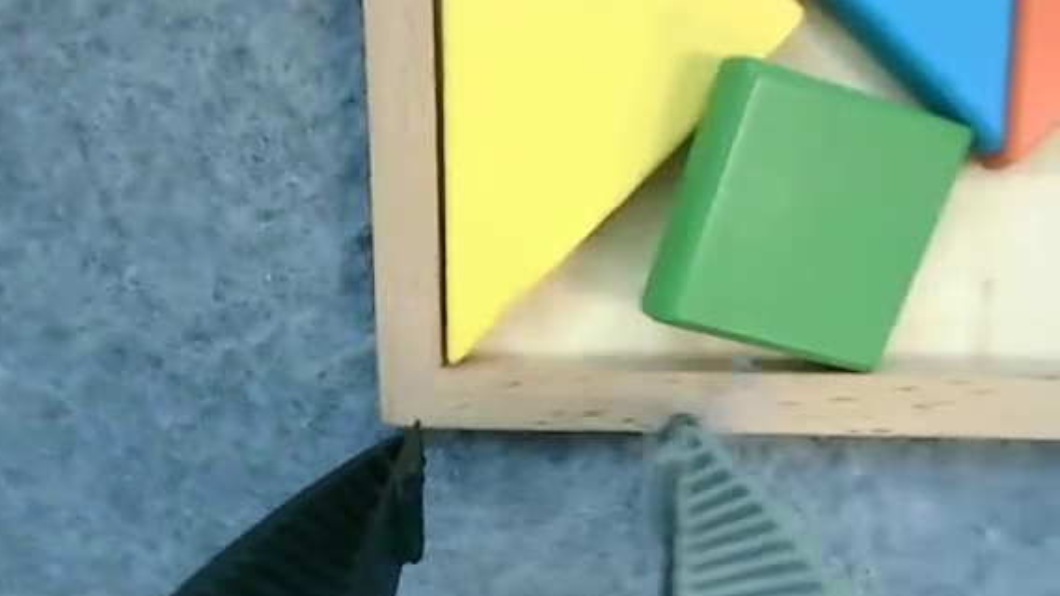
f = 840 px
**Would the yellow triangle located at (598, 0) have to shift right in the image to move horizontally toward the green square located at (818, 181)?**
yes

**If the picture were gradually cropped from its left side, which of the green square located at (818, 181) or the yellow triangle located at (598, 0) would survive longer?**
the green square

